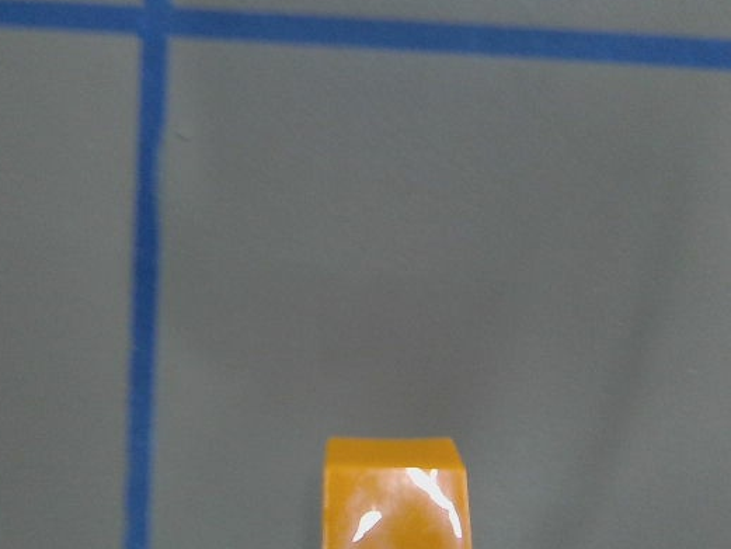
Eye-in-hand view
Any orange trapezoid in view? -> yes
